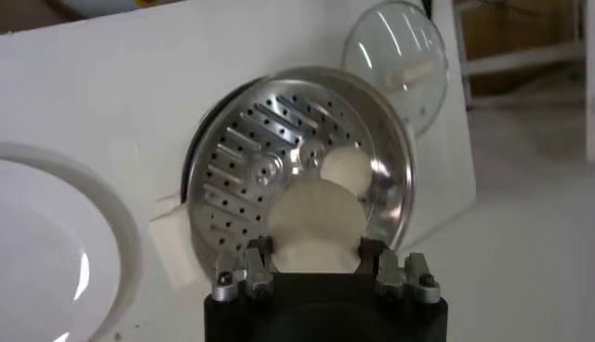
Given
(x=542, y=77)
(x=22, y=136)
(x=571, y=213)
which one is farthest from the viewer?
(x=542, y=77)

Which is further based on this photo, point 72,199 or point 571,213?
point 571,213

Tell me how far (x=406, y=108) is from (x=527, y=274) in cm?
39.2

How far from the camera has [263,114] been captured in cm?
38.6

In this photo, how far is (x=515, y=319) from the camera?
0.48 metres

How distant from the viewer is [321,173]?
0.43 m

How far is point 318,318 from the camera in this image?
5.11 inches

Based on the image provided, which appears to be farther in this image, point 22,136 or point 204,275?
point 22,136

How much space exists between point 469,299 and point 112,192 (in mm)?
623

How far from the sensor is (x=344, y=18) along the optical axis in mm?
577

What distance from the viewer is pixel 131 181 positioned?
46.2 centimetres

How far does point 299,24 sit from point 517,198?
695 mm

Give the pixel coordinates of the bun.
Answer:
(316, 226)

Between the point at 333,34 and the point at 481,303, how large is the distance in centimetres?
55.1

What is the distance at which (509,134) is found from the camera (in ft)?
3.88

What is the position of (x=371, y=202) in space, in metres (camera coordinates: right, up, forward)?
(0.107, -0.045, 0.464)

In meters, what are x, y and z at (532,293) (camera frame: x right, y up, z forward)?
(0.395, -0.206, 0.515)

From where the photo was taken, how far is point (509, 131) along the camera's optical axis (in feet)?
3.97
